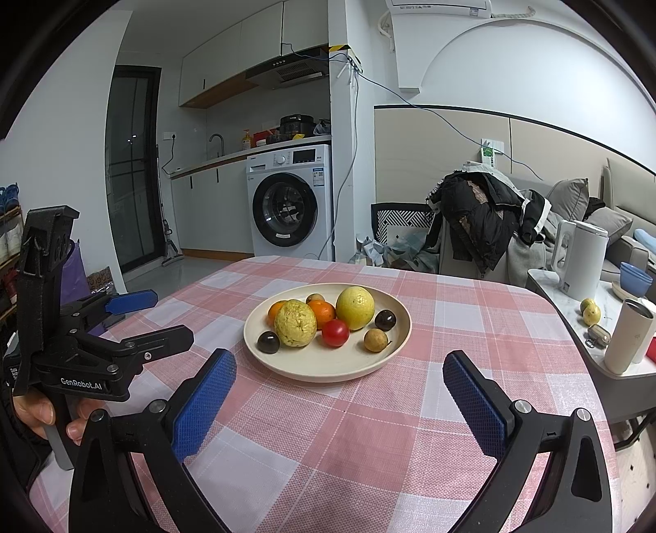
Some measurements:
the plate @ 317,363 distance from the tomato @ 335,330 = 40 millimeters
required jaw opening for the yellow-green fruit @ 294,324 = 45 millimeters
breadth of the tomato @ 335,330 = 29 millimeters
